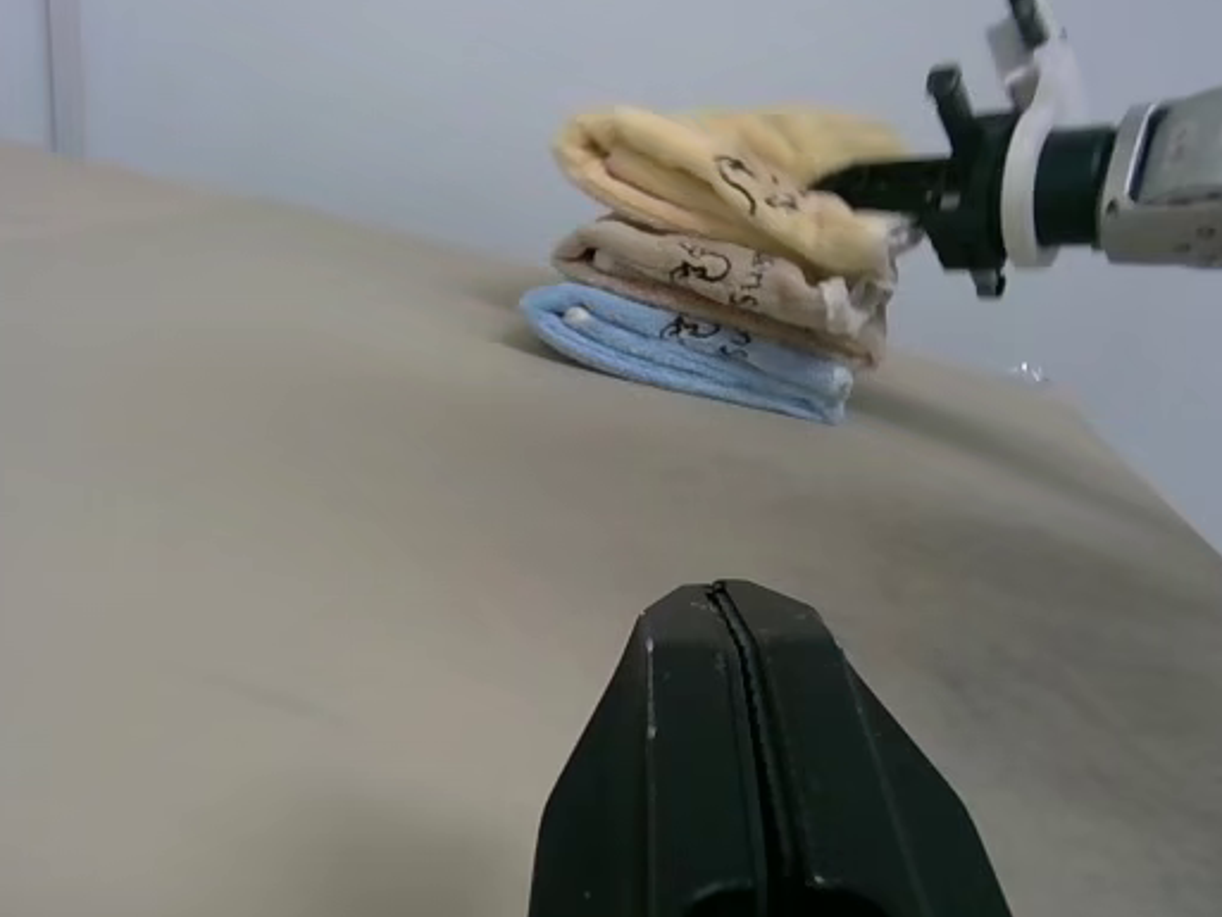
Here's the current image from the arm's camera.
Query: How much jaw opening does the towel @ (632, 341) require?
Result: 33 millimetres
Query: Say the depth of the towel @ (632, 341).
Result: 428 millimetres
Query: how big is the towel @ (632, 341) lengthwise
Result: 156 millimetres
